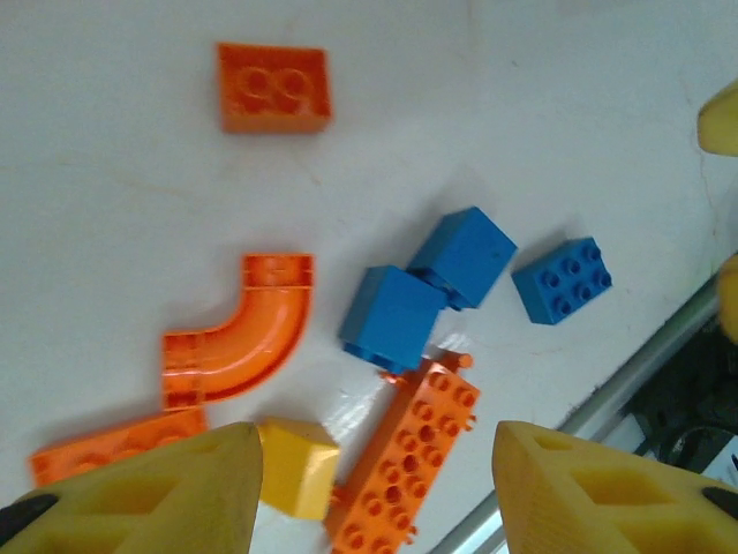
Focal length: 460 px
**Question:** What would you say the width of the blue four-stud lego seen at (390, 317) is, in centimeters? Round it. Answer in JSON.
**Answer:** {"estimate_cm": 4}

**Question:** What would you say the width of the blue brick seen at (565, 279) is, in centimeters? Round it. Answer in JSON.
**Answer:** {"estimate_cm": 3}

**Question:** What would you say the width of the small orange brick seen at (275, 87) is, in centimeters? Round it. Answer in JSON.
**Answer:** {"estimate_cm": 5}

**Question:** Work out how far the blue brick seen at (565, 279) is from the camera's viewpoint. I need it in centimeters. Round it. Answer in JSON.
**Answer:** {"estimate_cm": 25}

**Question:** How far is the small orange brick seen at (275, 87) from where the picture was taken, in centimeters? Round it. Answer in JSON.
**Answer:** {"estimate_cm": 19}

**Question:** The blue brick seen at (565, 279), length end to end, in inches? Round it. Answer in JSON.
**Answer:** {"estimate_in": 2}

